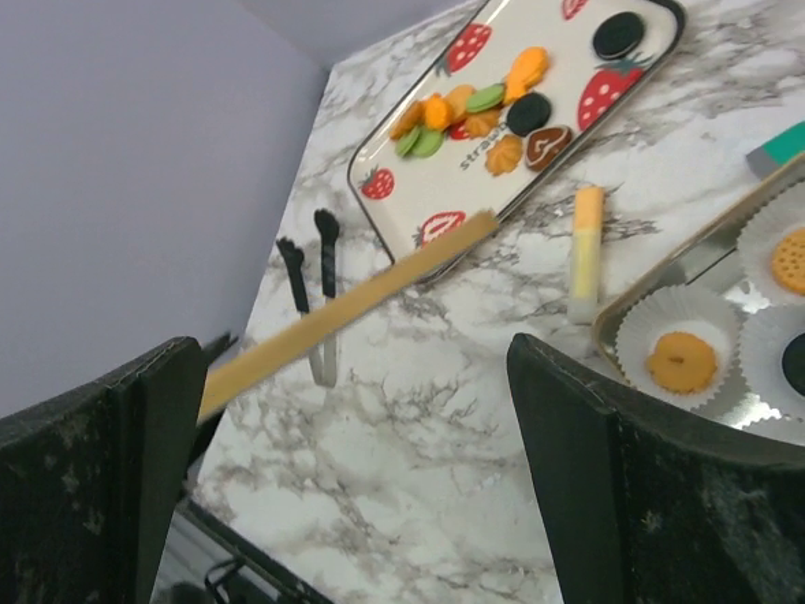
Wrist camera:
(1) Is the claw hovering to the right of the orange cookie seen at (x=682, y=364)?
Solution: no
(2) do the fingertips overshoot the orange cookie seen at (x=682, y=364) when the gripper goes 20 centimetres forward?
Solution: yes
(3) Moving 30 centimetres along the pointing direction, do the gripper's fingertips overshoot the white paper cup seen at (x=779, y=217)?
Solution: yes
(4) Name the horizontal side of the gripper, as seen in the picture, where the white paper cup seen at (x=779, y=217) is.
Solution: right
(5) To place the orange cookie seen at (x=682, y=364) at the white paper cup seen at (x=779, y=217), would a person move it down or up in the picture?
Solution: up
